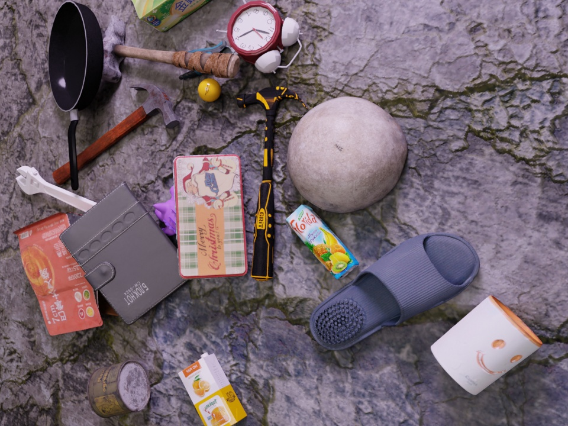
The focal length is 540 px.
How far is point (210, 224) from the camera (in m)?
0.876
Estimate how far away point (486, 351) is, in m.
0.666
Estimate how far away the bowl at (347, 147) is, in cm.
79.9
